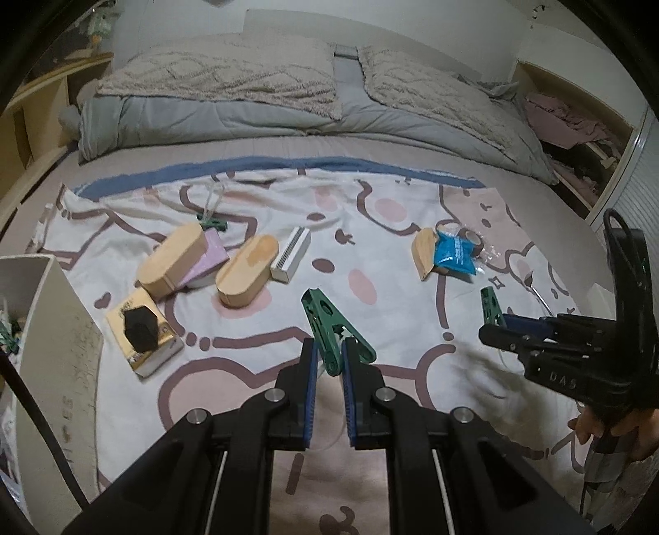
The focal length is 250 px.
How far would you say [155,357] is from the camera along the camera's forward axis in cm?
17.4

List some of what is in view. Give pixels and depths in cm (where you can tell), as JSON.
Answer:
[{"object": "white box", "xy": [290, 259], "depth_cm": 26.2}, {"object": "black block", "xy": [142, 327], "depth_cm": 15.9}, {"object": "white bin", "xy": [54, 329]}, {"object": "green clothes peg", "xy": [330, 329], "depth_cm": 12.9}]

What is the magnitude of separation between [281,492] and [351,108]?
791mm

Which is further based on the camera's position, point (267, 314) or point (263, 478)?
point (267, 314)

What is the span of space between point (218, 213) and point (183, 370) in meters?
0.208

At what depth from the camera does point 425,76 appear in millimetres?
616

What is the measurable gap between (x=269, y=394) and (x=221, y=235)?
0.854 ft

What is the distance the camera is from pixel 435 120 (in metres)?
0.655

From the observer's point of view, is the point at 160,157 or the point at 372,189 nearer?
the point at 372,189

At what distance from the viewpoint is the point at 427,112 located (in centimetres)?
64.2

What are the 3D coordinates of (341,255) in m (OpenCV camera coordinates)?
(0.017, -0.032, 0.300)

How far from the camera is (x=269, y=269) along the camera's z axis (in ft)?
0.847

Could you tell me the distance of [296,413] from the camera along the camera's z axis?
74 millimetres

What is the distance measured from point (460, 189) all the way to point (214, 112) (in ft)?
1.970

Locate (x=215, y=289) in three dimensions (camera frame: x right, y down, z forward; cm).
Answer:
(-11.8, 0.8, 24.7)

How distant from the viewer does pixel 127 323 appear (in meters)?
0.156

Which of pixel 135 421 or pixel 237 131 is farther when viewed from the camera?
pixel 237 131

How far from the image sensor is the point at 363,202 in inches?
14.50
